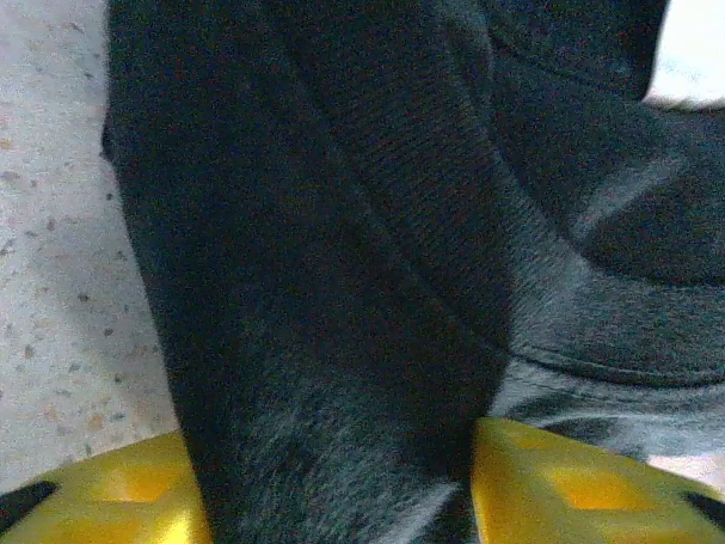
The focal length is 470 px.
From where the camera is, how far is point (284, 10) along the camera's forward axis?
8.2 centimetres

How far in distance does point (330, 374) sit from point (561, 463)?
0.040 meters

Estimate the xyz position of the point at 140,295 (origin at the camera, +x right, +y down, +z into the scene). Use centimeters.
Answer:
(-4.8, 0.5, 10.0)

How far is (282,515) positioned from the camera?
0.078 meters

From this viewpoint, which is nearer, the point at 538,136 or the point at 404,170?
the point at 404,170

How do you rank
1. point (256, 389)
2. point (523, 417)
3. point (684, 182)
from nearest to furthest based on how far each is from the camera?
1. point (256, 389)
2. point (523, 417)
3. point (684, 182)

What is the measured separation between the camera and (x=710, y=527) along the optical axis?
0.184 feet

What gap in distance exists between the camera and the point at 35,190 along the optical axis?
9.0 cm

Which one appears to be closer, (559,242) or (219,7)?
(219,7)

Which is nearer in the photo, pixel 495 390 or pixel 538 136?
pixel 495 390

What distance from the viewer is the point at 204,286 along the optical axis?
81mm

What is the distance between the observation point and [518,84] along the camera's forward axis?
0.126 meters

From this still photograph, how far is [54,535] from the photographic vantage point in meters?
0.057

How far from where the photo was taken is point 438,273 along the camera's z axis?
0.092 meters

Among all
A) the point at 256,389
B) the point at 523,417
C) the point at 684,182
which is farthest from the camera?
the point at 684,182

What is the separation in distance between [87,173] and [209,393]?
0.053 metres

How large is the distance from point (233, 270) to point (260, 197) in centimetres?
1.4

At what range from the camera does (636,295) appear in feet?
0.374

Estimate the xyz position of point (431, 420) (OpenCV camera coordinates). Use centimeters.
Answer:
(1.4, 2.9, 9.2)

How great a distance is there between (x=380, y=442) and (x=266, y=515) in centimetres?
2.4

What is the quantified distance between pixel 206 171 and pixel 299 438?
1.96 inches

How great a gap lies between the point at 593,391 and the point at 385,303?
5.6cm

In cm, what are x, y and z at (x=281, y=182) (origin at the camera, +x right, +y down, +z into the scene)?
(-1.5, -1.6, 8.4)
